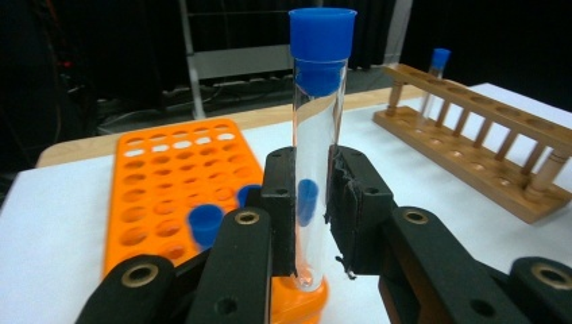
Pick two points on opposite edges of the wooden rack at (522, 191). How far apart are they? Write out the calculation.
Actual span ~ 21.4 cm
Edge pixels: (385, 109), (553, 177)
Span in the image = sqrt((553 - 385)**2 + (177 - 109)**2) = 181 px
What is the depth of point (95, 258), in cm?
24.1
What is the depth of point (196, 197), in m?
0.234
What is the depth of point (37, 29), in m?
1.066
